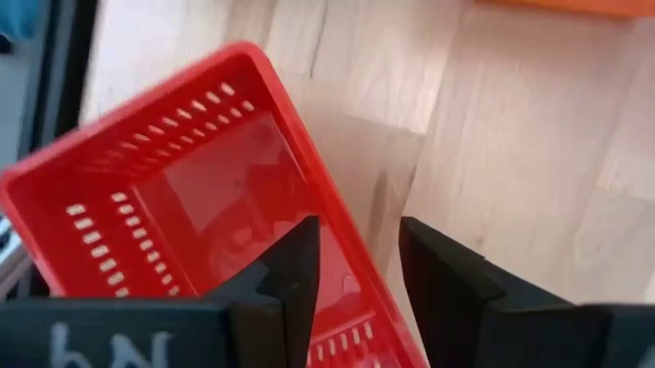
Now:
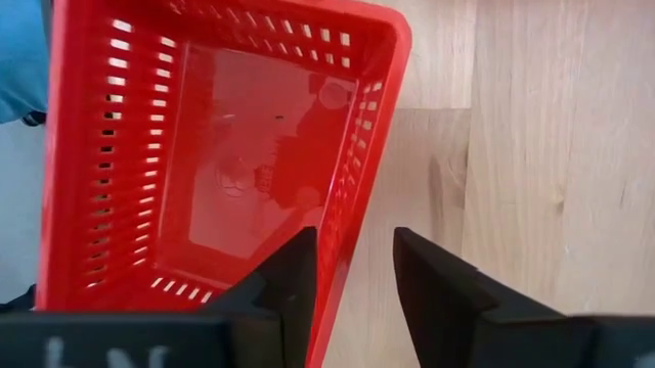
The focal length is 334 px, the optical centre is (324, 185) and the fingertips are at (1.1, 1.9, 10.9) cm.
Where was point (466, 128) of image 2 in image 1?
[417, 152]
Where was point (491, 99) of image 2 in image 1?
[444, 133]
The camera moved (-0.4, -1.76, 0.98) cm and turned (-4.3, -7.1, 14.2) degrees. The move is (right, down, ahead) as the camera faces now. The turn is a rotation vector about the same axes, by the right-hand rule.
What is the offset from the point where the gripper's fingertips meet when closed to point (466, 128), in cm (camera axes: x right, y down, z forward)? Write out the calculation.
Match in image 1: (417, 152)
Lens distortion: small
Without the rotation = (417, 152) rotated by (4.3, 7.1, -14.2) degrees = (450, 96)
Disparity in y = 96 − 128 = -32 px
Pixels from centre = 96 − 185 = -89 px
Depth = (focal length × move down − pixels from centre × move ahead) / disparity = (334 × (-1.76) − (-89) × 0.98) / (-32) = (-587.84 − (-87.22)) / (-32) = -500.62 / (-32) = 15.6 cm
Right of the camera = (x − centre x) × depth / focal length = (466 − 324) × 15.6 / 334 = 6.6 cm
Down from the camera = (y − centre y) × depth / focal length = (128 − 185) × 15.6 / 334 = -2.7 cm
From the fingertips = (right, down, depth) − fingertips = (6.6, -2.7, 15.6) − (1.1, 1.9, 10.9) = (5.5, -4.6, 4.7) cm
Between the fingers? no
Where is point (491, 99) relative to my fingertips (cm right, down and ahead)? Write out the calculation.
Match in image 1: (444, 133)
Lens distortion: small
Without the rotation = (444, 133) rotated by (4.3, 7.1, -14.2) degrees = (474, 68)
Disparity in y = 68 − 99 = -31 px
Pixels from centre = 68 − 185 = -117 px
Depth = (focal length × move down − pixels from centre × move ahead) / disparity = (334 × (-1.76) − (-117) × 0.98) / (-31) = (-587.84 − (-114.66)) / (-31) = -473.18 / (-31) = 15.3 cm
Right of the camera ≈ 7.8 cm
Down from the camera ≈ -4.0 cm
From the fingertips = (right, down, depth) − fingertips = (7.8, -4.0, 15.3) − (1.1, 1.9, 10.9) = (6.7, -5.9, 4.4) cm
Between the fingers? no
